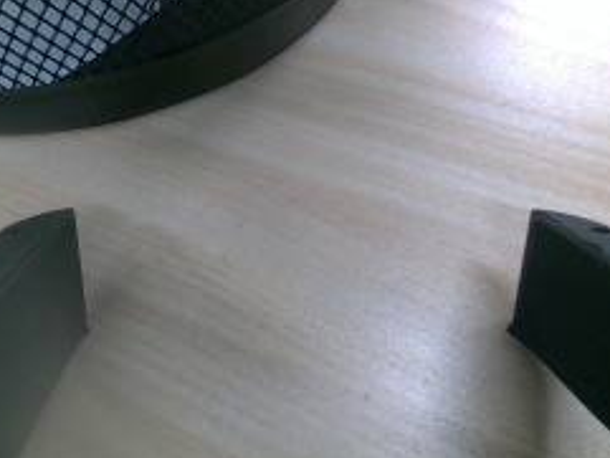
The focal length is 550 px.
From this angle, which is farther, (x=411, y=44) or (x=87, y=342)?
(x=411, y=44)

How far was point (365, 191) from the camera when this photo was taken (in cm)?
15.5

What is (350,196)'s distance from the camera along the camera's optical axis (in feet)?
0.505

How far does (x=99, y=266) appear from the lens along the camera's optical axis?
143 millimetres

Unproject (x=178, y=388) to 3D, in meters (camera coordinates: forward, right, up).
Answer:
(0.132, -0.031, -0.038)

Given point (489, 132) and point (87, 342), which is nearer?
point (87, 342)

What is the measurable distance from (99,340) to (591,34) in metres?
0.173

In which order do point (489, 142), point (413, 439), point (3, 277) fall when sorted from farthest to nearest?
point (489, 142) > point (413, 439) > point (3, 277)

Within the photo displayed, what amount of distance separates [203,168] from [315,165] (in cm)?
3.2

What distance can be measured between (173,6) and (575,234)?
11.3cm

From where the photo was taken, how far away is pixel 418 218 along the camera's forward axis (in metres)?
0.152

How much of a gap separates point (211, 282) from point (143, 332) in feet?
0.070

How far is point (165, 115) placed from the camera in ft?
0.534

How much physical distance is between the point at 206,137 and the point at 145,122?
0.020m

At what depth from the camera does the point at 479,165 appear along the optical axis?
159 millimetres

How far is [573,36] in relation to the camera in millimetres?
179

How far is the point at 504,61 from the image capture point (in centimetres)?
17.4

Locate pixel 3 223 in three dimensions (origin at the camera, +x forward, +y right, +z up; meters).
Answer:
(0.148, -0.085, 0.001)

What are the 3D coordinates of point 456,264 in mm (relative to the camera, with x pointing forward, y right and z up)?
(148, 39, -9)

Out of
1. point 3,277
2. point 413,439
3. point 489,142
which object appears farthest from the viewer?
point 489,142

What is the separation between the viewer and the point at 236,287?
0.142 m

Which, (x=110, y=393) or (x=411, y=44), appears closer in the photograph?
(x=110, y=393)

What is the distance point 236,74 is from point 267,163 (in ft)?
0.099
